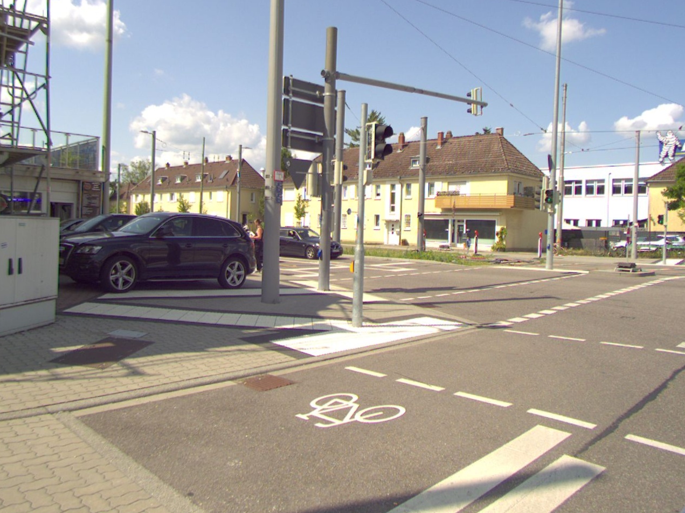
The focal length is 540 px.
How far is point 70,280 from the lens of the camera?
11.3 m

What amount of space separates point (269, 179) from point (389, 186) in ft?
141

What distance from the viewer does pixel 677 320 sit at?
10.1 metres

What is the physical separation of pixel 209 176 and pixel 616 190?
177 feet

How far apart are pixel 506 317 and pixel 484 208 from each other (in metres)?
37.3

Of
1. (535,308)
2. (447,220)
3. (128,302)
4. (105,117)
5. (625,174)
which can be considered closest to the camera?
(128,302)

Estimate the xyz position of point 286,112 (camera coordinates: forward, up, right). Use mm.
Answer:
(12650, 3342, -1346)

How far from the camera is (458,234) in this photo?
48733 millimetres

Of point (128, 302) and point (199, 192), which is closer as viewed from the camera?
point (128, 302)

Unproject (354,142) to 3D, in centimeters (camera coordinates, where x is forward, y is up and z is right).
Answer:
(7234, 1488, 154)

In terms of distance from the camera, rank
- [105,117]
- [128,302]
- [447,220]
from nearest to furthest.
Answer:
[128,302]
[105,117]
[447,220]

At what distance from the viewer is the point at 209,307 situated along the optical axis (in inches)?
367

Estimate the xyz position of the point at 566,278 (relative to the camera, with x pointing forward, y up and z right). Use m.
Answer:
(18.03, -0.63, 7.10)

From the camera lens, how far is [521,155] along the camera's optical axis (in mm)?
49257

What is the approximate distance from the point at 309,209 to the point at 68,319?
2076 inches

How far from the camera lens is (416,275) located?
18194 millimetres

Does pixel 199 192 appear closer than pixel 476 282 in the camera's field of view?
No

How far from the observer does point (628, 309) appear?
11484mm

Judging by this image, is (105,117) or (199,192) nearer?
(105,117)

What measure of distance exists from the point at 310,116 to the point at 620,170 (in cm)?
6947

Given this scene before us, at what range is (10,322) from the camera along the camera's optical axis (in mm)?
6228

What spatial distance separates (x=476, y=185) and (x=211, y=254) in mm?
38283

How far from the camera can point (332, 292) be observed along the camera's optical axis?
1279cm
